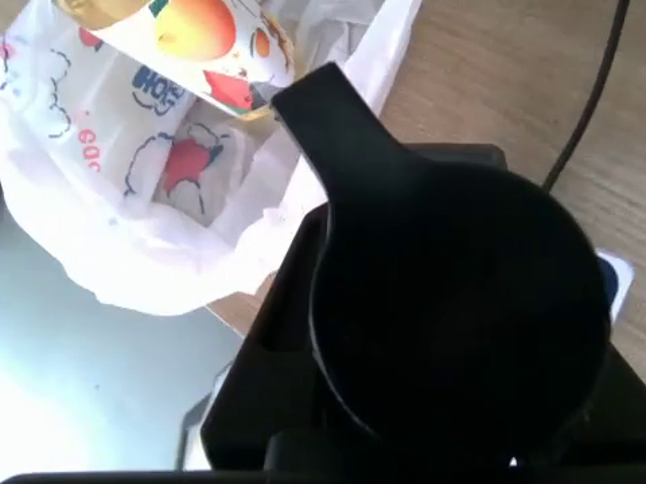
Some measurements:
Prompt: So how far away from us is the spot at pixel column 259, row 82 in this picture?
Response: 27.8 centimetres.

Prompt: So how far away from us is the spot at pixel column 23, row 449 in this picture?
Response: 137.7 centimetres.

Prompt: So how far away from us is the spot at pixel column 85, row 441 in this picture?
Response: 127.6 centimetres.

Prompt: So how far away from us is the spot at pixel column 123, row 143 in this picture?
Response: 35.3 centimetres.

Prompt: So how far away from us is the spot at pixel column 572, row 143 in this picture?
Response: 22.8 centimetres.

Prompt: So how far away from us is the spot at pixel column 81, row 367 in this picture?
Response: 132.6 centimetres.

